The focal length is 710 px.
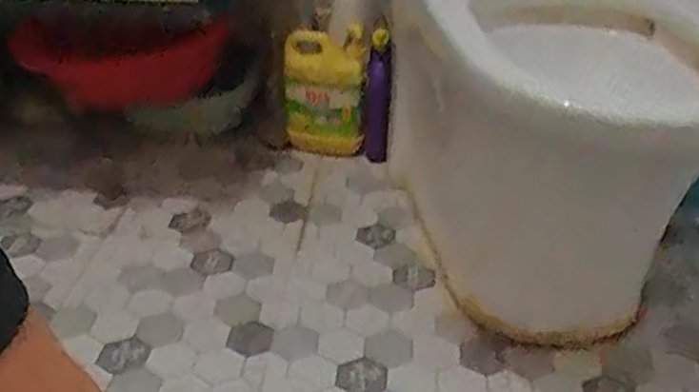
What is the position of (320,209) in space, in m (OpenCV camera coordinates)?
(-0.050, 0.024, 1.228)

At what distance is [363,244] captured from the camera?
1.114 metres

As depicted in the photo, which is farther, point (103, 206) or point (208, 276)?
point (103, 206)

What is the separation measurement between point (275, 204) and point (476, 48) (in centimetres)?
56.3

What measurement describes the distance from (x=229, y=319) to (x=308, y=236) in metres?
0.211

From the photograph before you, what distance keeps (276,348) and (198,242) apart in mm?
281

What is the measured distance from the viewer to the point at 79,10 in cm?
101.6

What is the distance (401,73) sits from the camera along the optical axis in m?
1.203

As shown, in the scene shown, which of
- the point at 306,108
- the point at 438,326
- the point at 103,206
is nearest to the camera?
the point at 438,326

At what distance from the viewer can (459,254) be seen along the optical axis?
43.91 inches

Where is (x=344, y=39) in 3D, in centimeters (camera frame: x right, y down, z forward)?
(-1.0, -28.9, 130.6)

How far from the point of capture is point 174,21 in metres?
0.990

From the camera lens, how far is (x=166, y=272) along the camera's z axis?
41.39 inches

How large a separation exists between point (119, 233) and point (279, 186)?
305 millimetres

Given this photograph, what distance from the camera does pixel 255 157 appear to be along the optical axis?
1.366 meters

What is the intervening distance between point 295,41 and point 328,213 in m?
0.349

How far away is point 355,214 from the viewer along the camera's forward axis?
1202 mm

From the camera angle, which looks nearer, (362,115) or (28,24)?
(28,24)

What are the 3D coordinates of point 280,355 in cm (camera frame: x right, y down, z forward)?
(-8.9, 20.6, 91.6)

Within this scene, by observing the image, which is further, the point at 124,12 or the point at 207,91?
the point at 207,91

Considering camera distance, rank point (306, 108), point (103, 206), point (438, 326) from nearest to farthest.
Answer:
point (438, 326) → point (103, 206) → point (306, 108)

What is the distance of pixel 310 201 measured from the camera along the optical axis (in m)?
1.249
